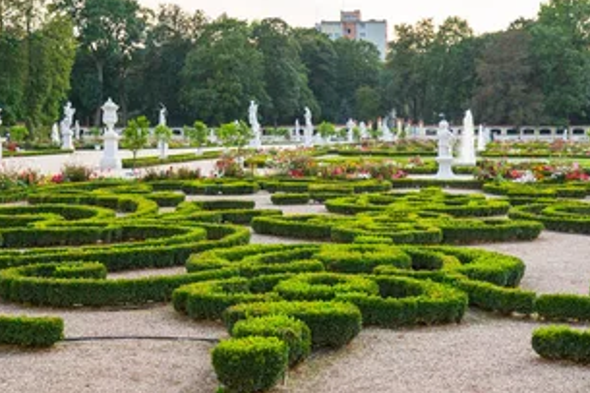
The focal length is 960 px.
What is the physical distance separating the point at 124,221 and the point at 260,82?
5254 cm

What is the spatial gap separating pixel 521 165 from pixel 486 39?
46.7 m

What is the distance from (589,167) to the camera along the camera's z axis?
20.5 meters

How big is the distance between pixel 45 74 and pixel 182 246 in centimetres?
4155

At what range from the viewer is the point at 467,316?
6.84 metres

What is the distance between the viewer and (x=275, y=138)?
50617 mm

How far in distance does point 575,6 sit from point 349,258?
57.9 meters

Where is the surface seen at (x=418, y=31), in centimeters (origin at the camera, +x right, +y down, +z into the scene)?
(912, -1211, 7017)

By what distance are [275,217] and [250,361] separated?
6.60m

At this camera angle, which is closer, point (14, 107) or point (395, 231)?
point (395, 231)

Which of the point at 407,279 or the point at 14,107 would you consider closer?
the point at 407,279

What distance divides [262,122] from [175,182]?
49.5 metres

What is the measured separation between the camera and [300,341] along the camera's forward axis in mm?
5323

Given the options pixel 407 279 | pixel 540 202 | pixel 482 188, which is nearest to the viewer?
pixel 407 279

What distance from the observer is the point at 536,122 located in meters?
57.8

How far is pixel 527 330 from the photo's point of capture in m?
6.42

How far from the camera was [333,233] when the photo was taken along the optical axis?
33.9 feet

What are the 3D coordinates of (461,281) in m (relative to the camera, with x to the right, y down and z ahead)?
(1.23, 0.63, 7.15)

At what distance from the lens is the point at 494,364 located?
5.53 meters

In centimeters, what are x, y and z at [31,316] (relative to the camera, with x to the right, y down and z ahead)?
(-170, 77, 634)

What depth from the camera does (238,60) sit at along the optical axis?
60862mm

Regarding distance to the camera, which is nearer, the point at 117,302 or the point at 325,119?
the point at 117,302

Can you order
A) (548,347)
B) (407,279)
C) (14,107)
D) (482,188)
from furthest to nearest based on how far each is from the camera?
(14,107) > (482,188) > (407,279) > (548,347)
